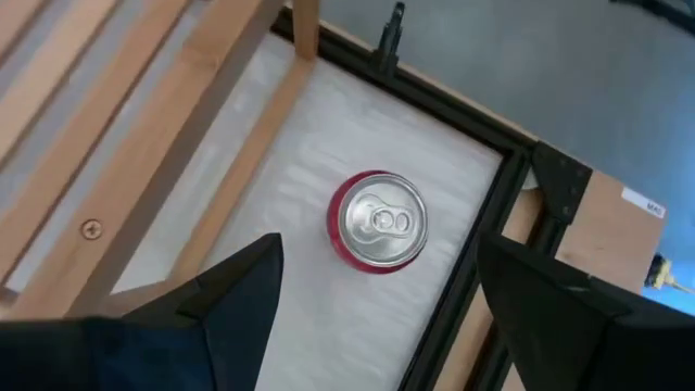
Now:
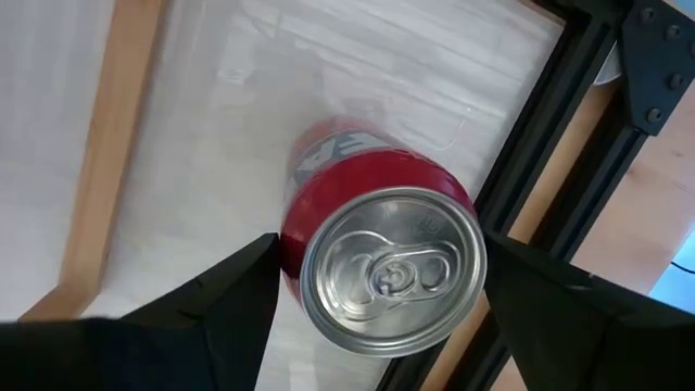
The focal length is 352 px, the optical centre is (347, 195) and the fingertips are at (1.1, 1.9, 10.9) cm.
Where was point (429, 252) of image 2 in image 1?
[401, 210]
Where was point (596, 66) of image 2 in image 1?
[522, 179]
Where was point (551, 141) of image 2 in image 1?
[501, 220]
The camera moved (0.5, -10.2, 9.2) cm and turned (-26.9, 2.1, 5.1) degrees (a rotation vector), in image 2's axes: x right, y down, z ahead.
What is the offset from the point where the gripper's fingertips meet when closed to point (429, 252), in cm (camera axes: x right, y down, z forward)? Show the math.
In image 1: (401, 210)
Lens distortion: small
With the camera's turn undone = (401, 210) rotated by (26.9, -2.1, -5.1) degrees = (386, 30)
Parallax in y = 30 - 252 = -222 px
Pixels from centre = 30 - 195 = -165 px
Depth = (focal length * move down - pixels from centre * move ahead) / parallax = (352 * (-10.2) - (-165) * 9.2) / (-222) = (-3590.4 - (-1518)) / (-222) = -2072.4 / (-222) = 9.3 cm
Right of the camera = (x - centre x) * depth / focal length = (429 - 347) * 9.3 / 352 = 2.2 cm
Down from the camera = (y - centre y) * depth / focal length = (252 - 195) * 9.3 / 352 = 1.5 cm
From the fingertips = (right, down, depth) - fingertips = (2.2, 1.5, 9.3) - (1.1, 1.9, 10.9) = (1.1, -0.4, -1.6) cm
If I closed now, would that point be between the fingertips? yes
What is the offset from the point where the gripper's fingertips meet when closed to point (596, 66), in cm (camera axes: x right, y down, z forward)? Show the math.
In image 1: (522, 179)
Lens distortion: small
With the camera's turn undone = (522, 179) rotated by (26.9, -2.1, -5.1) degrees = (522, -20)
Parallax in y = -20 - 66 = -86 px
Pixels from centre = -20 - 195 = -215 px
Depth = (focal length * move down - pixels from centre * move ahead) / parallax = (352 * (-10.2) - (-215) * 9.2) / (-86) = (-3590.4 - (-1978)) / (-86) = -1612.4 / (-86) = 18.7 cm
Right of the camera ~ 13.4 cm
Down from the camera ~ -6.9 cm
From the fingertips = (right, down, depth) - fingertips = (13.4, -6.9, 18.7) - (1.1, 1.9, 10.9) = (12.3, -8.8, 7.8) cm
If I closed now, would that point be between the fingertips? no
